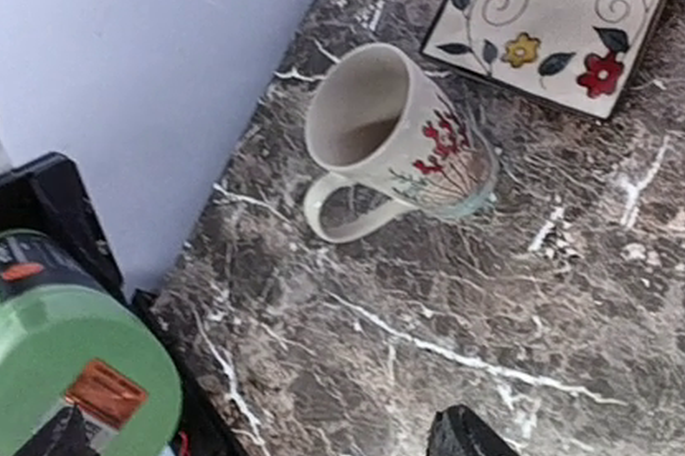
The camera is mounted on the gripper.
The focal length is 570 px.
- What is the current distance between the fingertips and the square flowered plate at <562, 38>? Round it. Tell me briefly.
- Straight-line range from the fingertips to the square flowered plate at <562, 38>: 41 centimeters.
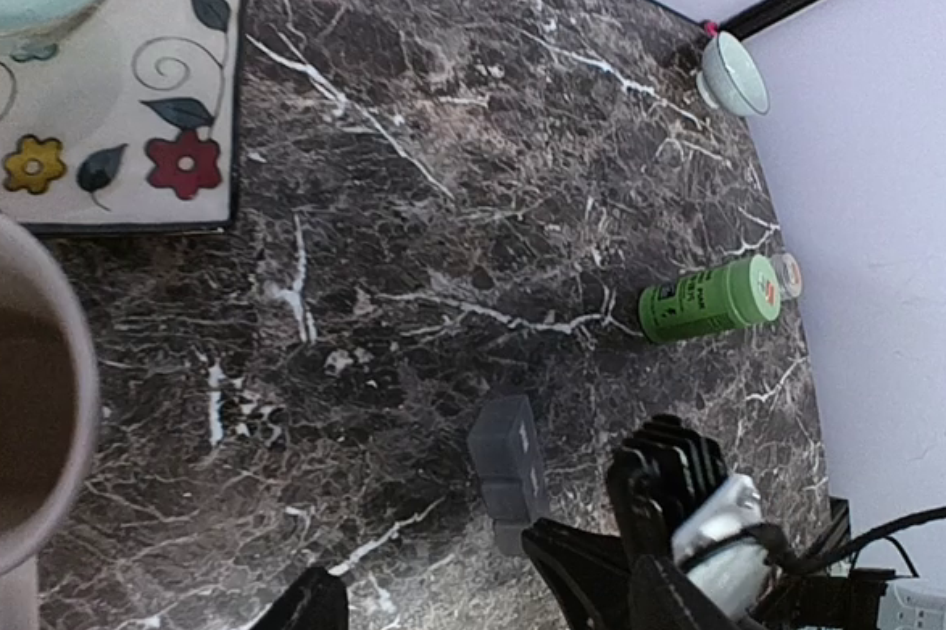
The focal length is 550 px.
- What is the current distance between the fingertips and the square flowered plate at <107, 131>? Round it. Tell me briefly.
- Straight-line range from the fingertips to the square flowered plate at <107, 131>: 27 centimeters.
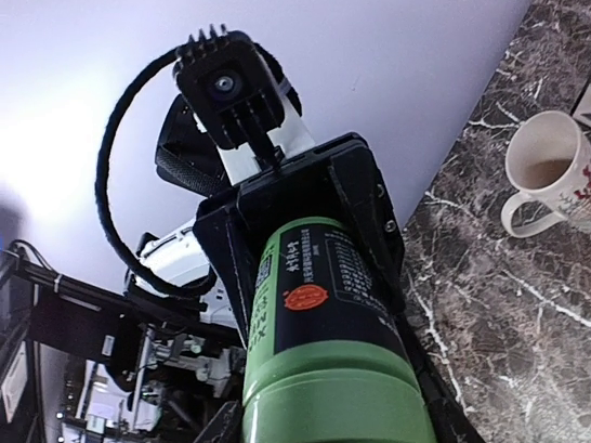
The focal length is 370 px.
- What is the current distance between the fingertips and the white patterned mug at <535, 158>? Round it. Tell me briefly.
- Straight-line range from the fingertips to the white patterned mug at <535, 158>: 37 centimeters.
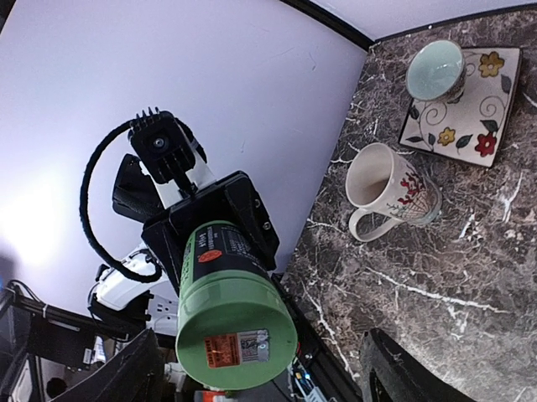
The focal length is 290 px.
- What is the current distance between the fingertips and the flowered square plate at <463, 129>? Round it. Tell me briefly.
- Straight-line range from the fingertips to the flowered square plate at <463, 129>: 45 centimeters.
